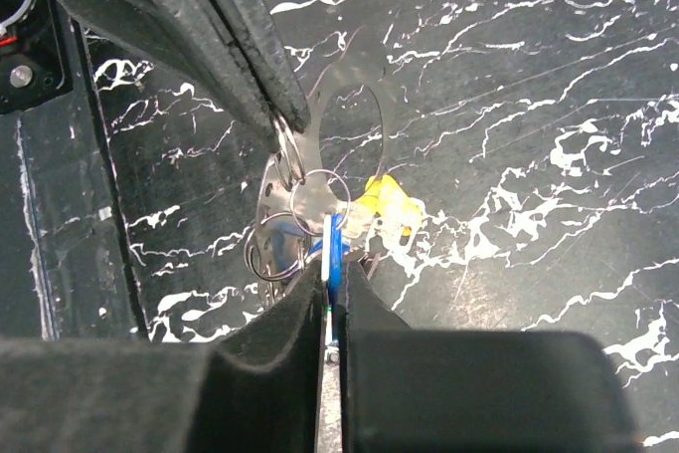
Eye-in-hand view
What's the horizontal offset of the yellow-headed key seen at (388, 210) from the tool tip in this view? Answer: 3 centimetres right.
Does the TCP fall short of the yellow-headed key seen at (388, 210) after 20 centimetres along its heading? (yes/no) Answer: No.
